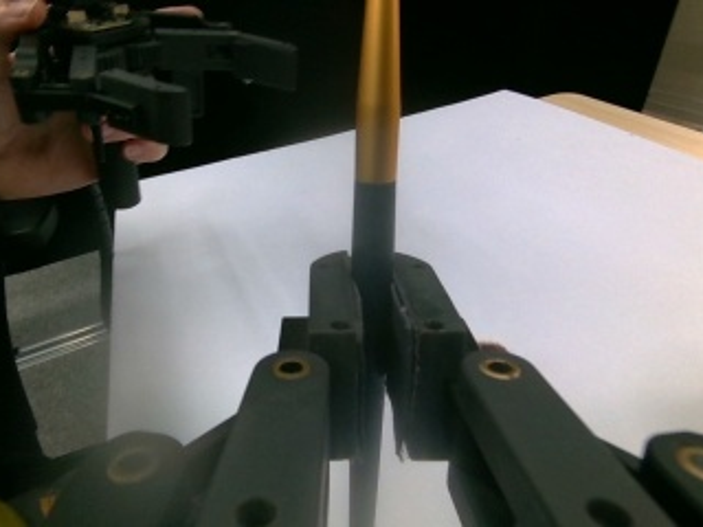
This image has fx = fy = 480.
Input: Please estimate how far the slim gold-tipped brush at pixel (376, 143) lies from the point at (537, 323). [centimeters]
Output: 23.9 cm
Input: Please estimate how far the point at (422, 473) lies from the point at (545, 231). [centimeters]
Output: 21.9 cm
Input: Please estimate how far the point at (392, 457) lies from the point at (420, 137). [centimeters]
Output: 38.6 cm
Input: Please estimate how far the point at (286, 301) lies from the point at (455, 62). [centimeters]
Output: 81.0 cm
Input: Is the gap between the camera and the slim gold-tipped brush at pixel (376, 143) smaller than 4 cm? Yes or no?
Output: no
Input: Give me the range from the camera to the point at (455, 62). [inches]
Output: 37.9 in
